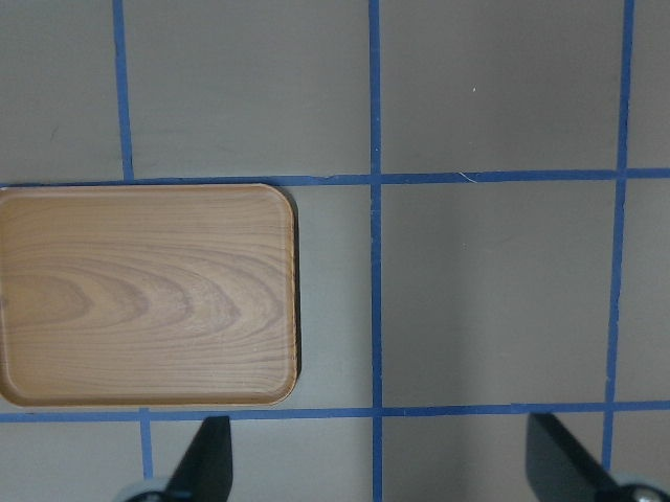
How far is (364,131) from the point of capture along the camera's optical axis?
18.75 inches

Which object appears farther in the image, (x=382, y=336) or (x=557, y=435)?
(x=382, y=336)

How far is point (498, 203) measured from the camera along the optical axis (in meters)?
0.484

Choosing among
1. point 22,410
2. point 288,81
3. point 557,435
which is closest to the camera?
point 557,435

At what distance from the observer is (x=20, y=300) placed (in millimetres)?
491

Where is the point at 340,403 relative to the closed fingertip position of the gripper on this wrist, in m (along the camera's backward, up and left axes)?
(-0.346, -0.099, 0.010)

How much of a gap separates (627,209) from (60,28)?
58.3cm

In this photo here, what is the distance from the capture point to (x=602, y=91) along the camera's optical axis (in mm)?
472

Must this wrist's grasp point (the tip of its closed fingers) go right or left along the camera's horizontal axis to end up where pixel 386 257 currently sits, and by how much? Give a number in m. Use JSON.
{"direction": "right", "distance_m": 0.037}

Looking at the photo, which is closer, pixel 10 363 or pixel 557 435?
pixel 557 435

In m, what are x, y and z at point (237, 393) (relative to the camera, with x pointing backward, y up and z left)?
(-0.503, -0.146, 0.105)

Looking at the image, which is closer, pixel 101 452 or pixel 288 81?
pixel 288 81

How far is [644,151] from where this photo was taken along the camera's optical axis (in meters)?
0.478

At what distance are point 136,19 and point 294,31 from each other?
152mm

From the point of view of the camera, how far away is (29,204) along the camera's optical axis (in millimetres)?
481

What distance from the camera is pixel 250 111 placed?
474 mm

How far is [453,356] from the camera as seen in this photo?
19.74 inches

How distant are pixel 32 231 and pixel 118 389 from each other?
182mm

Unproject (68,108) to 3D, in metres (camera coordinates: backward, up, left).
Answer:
(-0.472, 0.141, 0.263)

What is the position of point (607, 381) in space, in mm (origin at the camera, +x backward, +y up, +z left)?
(-504, -134, -281)

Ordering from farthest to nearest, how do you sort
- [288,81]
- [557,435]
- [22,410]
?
[22,410]
[288,81]
[557,435]

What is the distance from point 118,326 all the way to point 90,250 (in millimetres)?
82

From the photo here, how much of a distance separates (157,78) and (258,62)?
99mm

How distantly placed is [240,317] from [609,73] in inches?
17.18

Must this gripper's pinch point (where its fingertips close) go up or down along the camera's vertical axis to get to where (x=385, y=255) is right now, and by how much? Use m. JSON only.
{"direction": "up", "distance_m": 0.055}

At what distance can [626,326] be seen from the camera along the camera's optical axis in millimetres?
498

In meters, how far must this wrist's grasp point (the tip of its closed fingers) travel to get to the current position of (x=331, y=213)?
0.339
